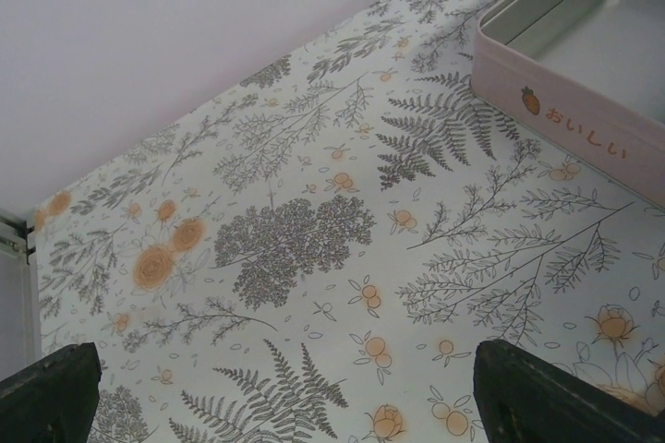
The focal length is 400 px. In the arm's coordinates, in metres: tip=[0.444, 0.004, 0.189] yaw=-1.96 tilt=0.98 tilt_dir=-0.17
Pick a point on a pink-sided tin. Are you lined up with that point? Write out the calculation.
Pink-sided tin: pixel (570, 54)
Going straight down, the gripper lands at: (378, 412)
Offset right in the picture ≈ 0.183 m
Offset up in the picture ≈ 0.255 m
Picture right, in the arm's axes = (cos(yaw), sin(yaw)) = (cos(-1.96), sin(-1.96)) = (-0.379, -0.925)
Picture up, in the arm's axes = (-sin(yaw), cos(yaw)) = (0.925, -0.379)
Move = offset right * picture right + offset up * picture up = 0.183 * (-0.379, -0.925) + 0.255 * (0.925, -0.379) = (0.167, -0.266) m
Goal = tip + move = (0.444, 0.004) + (0.167, -0.266) = (0.611, -0.262) m
Length of the move = sqrt(0.167^2 + (-0.266)^2) = 0.314 m
Lined up (within 0.02 m)? 0.314 >= 0.02, so no
